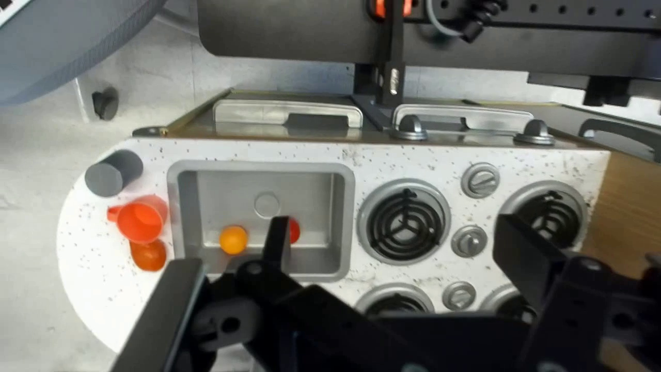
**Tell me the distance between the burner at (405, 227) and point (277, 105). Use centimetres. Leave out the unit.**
28.2

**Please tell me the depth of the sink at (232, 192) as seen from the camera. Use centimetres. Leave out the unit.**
59.6

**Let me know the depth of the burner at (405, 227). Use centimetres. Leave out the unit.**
53.2

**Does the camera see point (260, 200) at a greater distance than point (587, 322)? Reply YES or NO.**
YES

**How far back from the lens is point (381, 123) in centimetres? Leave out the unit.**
58.1

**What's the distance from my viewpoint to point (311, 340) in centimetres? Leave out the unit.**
8.4

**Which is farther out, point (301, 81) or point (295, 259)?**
point (301, 81)

